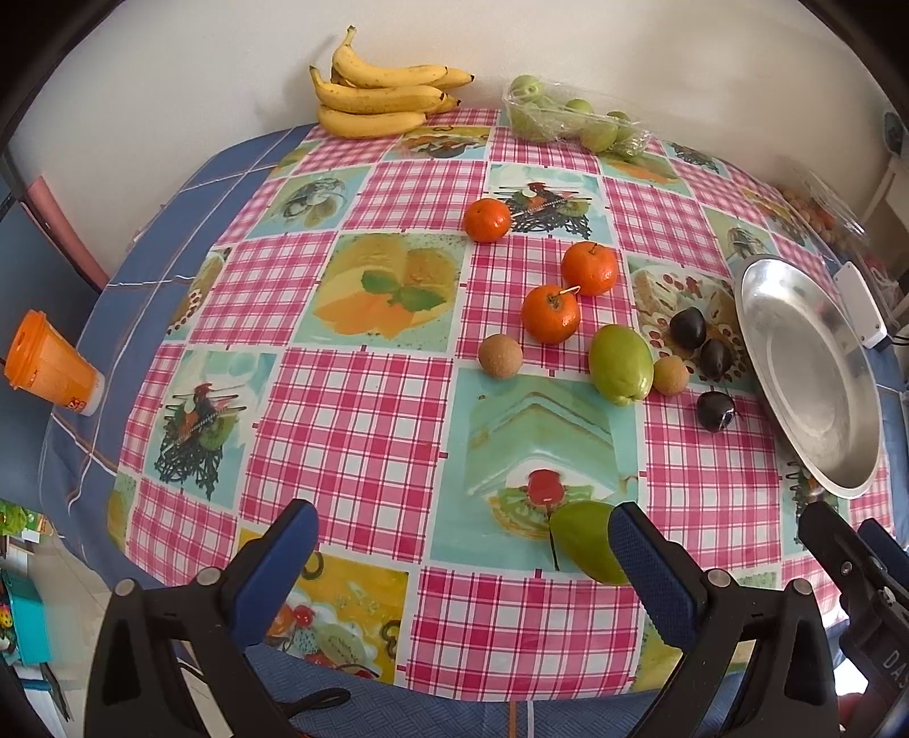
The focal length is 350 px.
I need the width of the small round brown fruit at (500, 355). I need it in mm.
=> It's about 25 mm across.
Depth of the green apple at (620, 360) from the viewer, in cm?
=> Depth: 17.8 cm.
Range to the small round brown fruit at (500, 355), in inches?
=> Close to 7.7 in.
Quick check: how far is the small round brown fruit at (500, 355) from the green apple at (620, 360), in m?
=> Estimated: 0.068 m.
